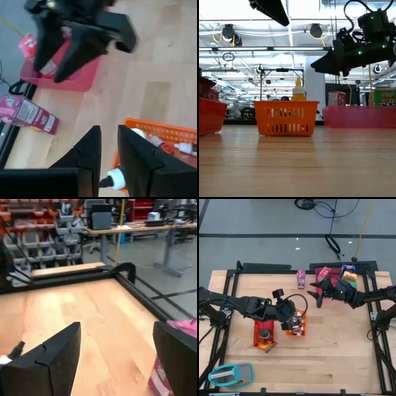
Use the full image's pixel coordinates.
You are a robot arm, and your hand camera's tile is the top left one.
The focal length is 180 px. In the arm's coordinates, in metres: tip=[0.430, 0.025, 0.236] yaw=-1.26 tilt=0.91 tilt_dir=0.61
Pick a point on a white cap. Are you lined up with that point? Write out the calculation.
White cap: at (115, 177)
Going straight down, the gripper lands at: (147, 174)
Offset right in the image ≈ -0.037 m
Offset up in the image ≈ -0.011 m
Image right, in the arm's axes = (cos(yaw), sin(yaw)) = (cos(-1.26), sin(-1.26)) = (0.306, -0.952)
Image up, in the arm's axes = (-sin(yaw), cos(yaw)) = (0.952, 0.306)
Move = offset right × image right + offset up × image up = -0.037 × (0.306, -0.952) + (-0.011) × (0.952, 0.306) = (-0.022, 0.032) m
Goal = tip + move = (0.430, 0.025) + (-0.022, 0.032) = (0.408, 0.057) m
Distance to move = √((-0.022)² + 0.032²) = 0.039 m
Lined up (within 0.02 m)? 0.039 ≥ 0.02, so no
